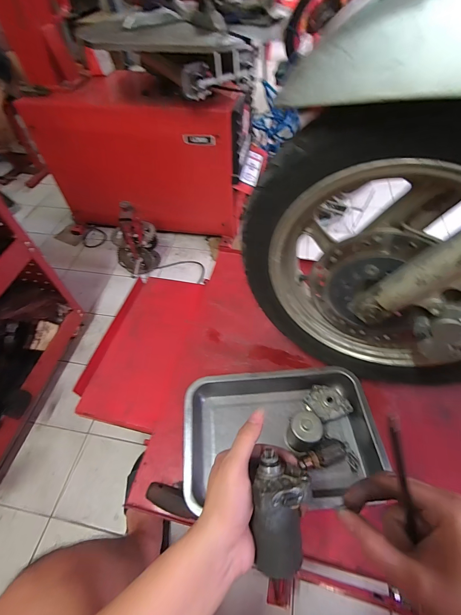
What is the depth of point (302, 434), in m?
0.46
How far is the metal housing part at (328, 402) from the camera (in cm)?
53.1
